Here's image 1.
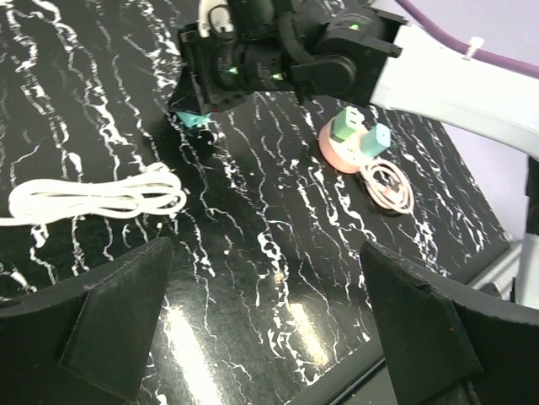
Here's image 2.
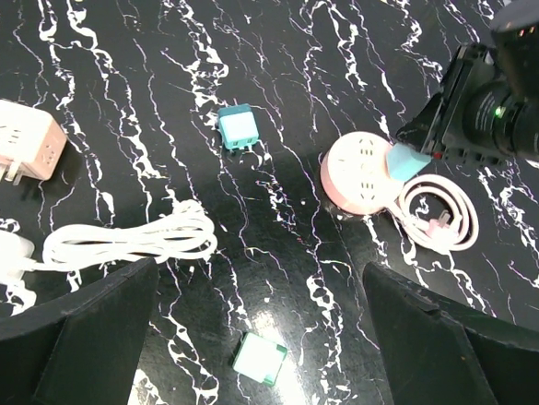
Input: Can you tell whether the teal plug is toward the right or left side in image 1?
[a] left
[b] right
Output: [b]
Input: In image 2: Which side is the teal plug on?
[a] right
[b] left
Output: [a]
